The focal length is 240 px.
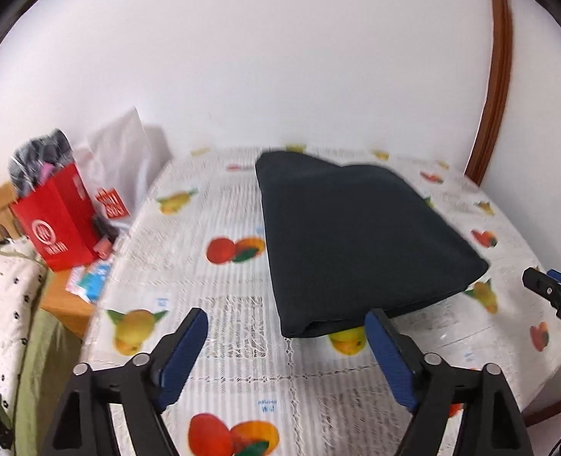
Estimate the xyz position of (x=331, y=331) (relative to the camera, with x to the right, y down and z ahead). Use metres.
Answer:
(0.053, 0.109, 0.227)

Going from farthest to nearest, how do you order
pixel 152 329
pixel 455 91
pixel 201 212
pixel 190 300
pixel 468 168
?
pixel 468 168, pixel 455 91, pixel 201 212, pixel 190 300, pixel 152 329

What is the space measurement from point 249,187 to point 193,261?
0.199 metres

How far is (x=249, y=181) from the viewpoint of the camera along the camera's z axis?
468 millimetres

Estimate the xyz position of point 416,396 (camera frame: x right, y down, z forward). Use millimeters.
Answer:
(43, 52, 51)

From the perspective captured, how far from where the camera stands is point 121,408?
14.4cm

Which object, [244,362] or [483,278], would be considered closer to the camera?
[244,362]

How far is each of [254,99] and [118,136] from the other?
350 millimetres

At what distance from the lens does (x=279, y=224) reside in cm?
32.3

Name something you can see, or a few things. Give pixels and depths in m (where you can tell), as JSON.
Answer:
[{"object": "red paper bag", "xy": [57, 227]}, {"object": "white bag", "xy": [126, 151], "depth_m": 0.470}]

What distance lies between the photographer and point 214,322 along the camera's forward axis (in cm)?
24.0

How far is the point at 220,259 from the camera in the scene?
31.1 centimetres

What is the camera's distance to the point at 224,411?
166 mm

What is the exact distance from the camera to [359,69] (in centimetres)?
47.6

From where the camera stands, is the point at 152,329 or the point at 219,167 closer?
the point at 152,329

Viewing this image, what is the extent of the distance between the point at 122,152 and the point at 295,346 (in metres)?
0.567

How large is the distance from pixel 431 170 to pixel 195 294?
2.253ft

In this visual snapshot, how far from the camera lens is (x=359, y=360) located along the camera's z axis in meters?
0.207
